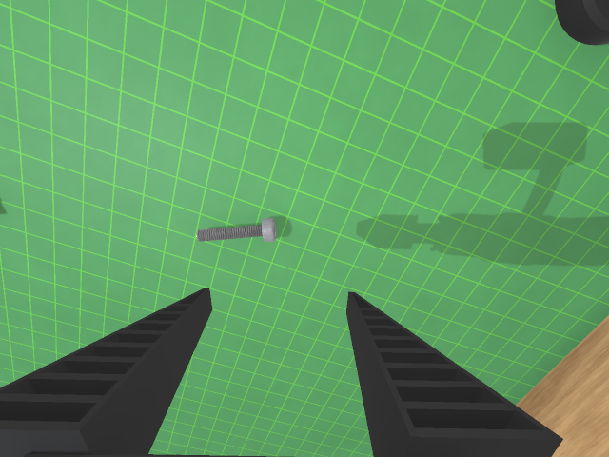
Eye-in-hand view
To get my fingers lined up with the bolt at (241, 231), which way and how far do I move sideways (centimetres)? 4.8 cm left.
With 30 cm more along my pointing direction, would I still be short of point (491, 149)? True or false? False.
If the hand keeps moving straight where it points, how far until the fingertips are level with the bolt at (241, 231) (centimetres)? Around 10.9 cm.
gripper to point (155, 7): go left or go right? Left.
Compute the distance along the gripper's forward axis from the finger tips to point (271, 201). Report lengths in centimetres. Around 12.5 cm.
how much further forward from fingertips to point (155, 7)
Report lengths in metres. Around 0.126 m.
